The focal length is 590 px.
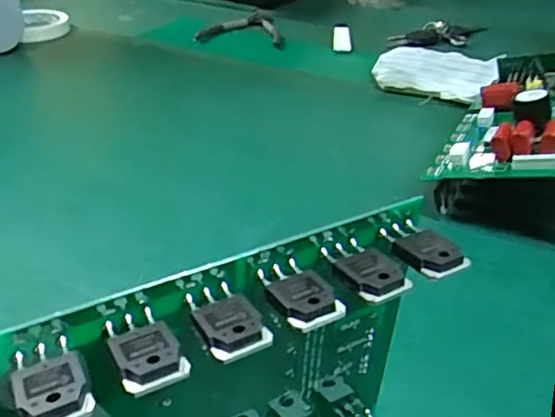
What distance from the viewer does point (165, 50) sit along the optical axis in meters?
0.705

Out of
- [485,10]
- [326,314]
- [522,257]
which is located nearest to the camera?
[326,314]

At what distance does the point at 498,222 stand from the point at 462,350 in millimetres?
145

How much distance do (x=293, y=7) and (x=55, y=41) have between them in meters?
0.363

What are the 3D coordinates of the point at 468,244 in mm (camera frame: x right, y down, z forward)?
(127, 24, 390)

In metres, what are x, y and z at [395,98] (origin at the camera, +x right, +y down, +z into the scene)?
(0.124, -0.116, 0.619)

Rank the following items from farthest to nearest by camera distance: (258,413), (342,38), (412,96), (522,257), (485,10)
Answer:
(485,10) → (342,38) → (412,96) → (522,257) → (258,413)

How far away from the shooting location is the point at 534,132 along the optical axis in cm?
40.5

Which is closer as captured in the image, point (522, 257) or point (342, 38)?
point (522, 257)

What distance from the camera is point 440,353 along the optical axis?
0.316 metres

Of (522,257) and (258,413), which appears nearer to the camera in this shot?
(258,413)

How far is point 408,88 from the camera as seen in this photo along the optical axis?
0.609 m

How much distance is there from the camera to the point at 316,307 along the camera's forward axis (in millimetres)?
161

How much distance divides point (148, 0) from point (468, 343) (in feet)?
2.650

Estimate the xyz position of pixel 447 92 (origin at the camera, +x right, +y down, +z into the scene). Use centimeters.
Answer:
(16.9, -11.4, 58.1)

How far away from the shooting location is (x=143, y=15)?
83.9 cm

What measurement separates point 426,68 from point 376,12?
1.067 ft

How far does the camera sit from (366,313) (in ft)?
0.726

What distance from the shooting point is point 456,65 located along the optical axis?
0.612 meters

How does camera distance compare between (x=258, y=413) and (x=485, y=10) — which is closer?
(x=258, y=413)

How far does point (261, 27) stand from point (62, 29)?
26.1 cm

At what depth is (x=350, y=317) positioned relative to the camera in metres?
0.219

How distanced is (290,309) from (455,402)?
16.8 cm
